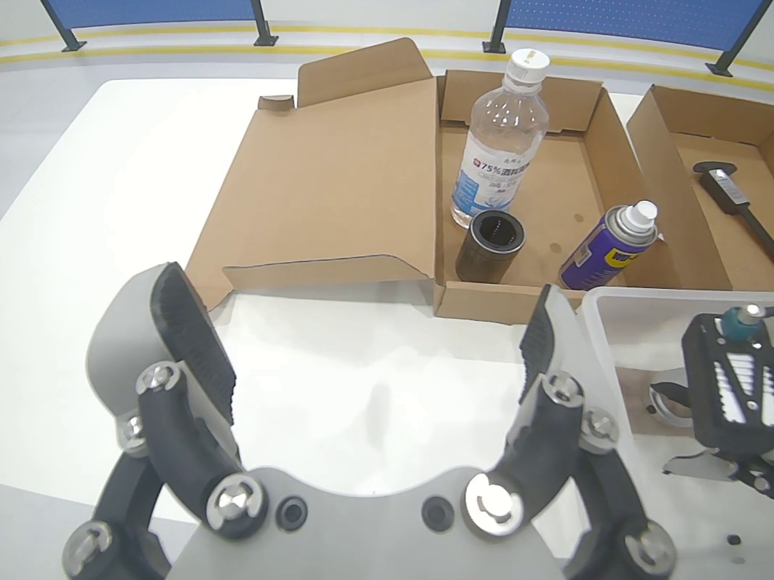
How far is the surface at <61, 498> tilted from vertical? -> 90°.
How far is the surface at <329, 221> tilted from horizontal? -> 16°.
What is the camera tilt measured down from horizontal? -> 63°.
